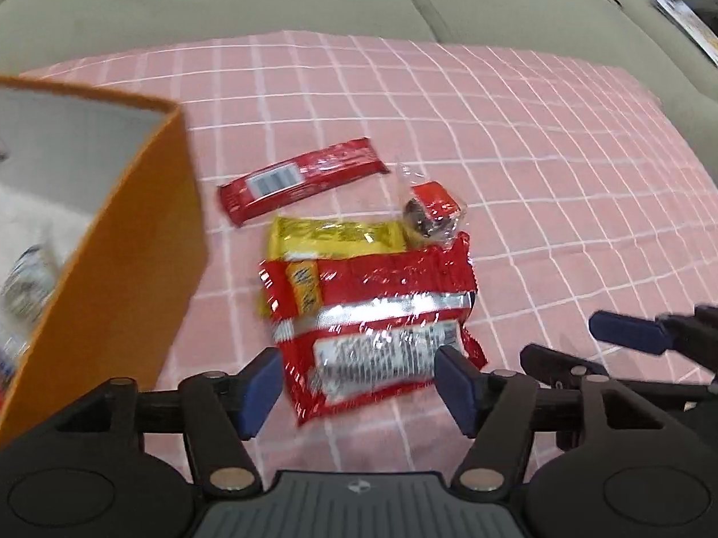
required jaw opening for the red snack at (x=304, y=176): 1.1in
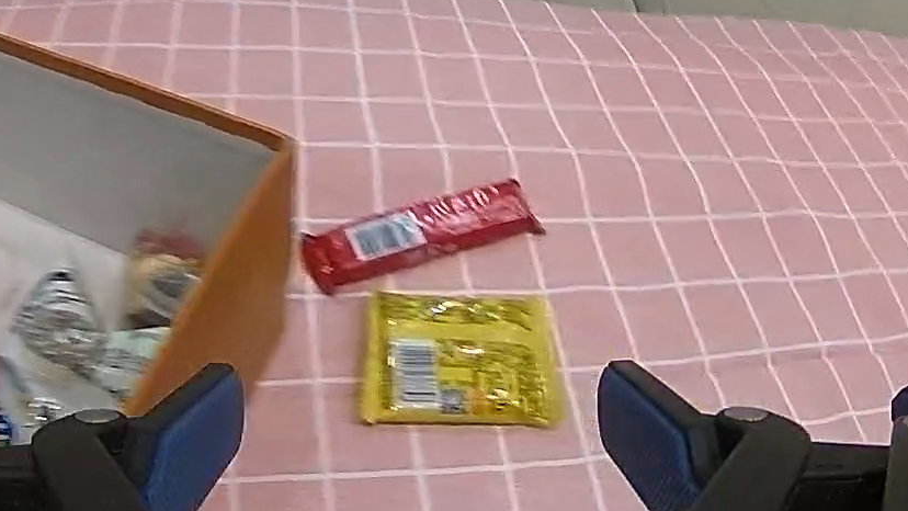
required jaw opening for the yellow snack at (x=443, y=359): 3.4in
